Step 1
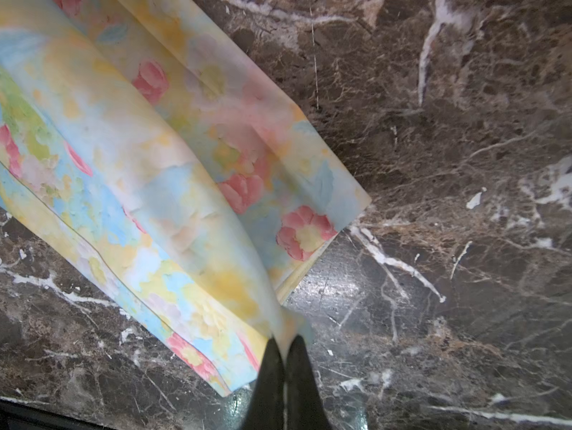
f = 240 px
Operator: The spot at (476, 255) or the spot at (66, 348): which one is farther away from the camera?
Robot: spot at (66, 348)
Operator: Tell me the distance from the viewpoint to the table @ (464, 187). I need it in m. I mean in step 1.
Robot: 0.155
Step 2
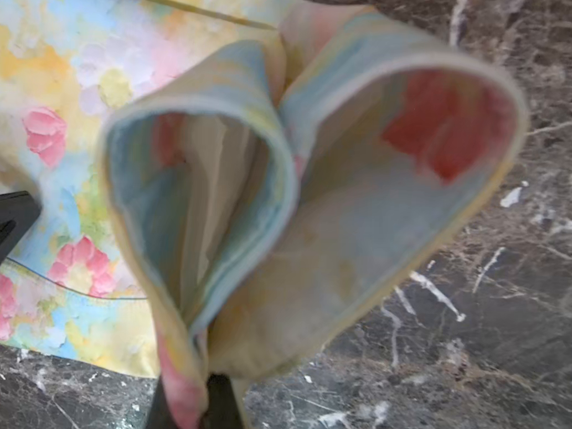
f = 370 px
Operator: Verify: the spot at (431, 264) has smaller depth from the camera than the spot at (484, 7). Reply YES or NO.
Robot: NO.
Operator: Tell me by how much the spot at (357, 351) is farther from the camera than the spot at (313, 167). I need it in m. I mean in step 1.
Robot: 0.045
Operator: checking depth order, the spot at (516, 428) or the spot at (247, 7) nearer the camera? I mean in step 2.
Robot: spot at (247, 7)
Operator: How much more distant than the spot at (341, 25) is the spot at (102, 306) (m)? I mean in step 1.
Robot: 0.090
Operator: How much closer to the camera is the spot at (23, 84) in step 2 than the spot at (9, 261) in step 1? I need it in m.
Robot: 0.077
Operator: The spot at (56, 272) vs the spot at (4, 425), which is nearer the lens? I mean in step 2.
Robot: spot at (56, 272)
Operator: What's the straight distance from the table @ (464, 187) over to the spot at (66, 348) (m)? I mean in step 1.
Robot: 0.404
